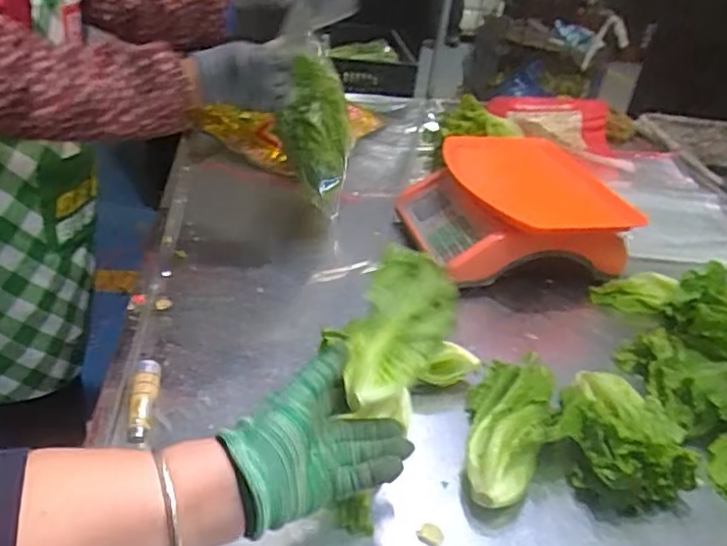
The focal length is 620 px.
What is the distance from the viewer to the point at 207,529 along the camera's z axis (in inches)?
14.07

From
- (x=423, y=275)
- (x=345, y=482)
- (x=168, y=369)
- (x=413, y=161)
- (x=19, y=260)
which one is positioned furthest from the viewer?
(x=413, y=161)

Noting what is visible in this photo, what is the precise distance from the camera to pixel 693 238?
112.0 cm

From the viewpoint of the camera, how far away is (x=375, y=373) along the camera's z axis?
0.462m

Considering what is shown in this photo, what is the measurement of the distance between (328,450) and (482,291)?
0.516 meters

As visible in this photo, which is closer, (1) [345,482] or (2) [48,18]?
(1) [345,482]

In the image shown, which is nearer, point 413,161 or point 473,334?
point 473,334

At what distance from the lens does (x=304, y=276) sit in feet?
2.818

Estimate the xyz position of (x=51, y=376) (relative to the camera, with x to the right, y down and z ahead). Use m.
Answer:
(-0.501, 0.166, 0.997)

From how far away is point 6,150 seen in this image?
795 millimetres

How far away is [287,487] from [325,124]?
60.0 centimetres

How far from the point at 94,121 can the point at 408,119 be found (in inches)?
35.67

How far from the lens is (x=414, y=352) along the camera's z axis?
50.2cm

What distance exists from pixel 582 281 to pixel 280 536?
60.4cm

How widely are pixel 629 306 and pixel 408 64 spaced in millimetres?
983

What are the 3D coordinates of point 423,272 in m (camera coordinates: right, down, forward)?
(0.052, 0.000, 0.539)

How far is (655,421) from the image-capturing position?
2.030 ft

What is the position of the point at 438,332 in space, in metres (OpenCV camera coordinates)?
(0.063, 0.050, 0.519)

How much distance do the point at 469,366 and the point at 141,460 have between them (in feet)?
1.399

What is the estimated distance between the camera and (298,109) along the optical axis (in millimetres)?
841

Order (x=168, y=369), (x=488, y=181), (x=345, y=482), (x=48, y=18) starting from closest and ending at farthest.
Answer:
(x=345, y=482)
(x=168, y=369)
(x=48, y=18)
(x=488, y=181)

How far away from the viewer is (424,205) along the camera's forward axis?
1.005 m
